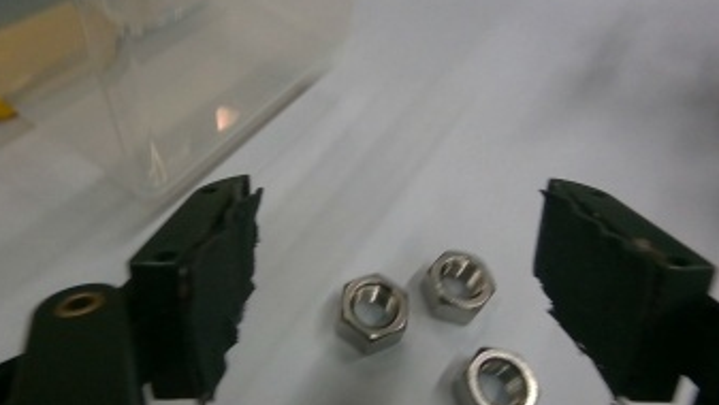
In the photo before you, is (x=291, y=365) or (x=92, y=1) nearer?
(x=92, y=1)

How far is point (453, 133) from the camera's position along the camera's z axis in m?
0.213

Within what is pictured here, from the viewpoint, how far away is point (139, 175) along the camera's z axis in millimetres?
129

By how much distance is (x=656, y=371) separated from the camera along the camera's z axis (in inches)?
2.87

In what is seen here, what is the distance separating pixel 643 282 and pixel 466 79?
18.5cm

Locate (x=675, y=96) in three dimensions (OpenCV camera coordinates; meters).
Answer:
(0.177, -0.059, 0.259)

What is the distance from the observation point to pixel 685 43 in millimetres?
297

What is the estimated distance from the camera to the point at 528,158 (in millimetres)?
211

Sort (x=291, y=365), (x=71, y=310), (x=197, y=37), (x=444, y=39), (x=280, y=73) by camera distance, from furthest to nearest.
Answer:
1. (x=444, y=39)
2. (x=280, y=73)
3. (x=291, y=365)
4. (x=197, y=37)
5. (x=71, y=310)

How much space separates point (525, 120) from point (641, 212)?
6.5cm

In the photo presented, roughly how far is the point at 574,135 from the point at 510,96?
36 millimetres

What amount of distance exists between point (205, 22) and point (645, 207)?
193 mm

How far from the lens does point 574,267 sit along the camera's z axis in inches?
3.43

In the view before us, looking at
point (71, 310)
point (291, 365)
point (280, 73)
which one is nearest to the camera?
point (71, 310)

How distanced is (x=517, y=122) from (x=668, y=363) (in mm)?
168

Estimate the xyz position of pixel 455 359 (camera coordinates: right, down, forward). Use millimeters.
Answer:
(31, 50, 150)

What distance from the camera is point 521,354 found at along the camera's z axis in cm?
15.4

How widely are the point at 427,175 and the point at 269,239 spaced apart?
0.072m

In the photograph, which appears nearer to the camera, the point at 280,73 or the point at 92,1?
the point at 92,1

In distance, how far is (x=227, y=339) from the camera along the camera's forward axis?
0.275 ft

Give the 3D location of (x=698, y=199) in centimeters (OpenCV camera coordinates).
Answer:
(15.6, -0.2, 21.2)

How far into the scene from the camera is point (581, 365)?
155mm

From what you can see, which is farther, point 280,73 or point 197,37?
point 280,73
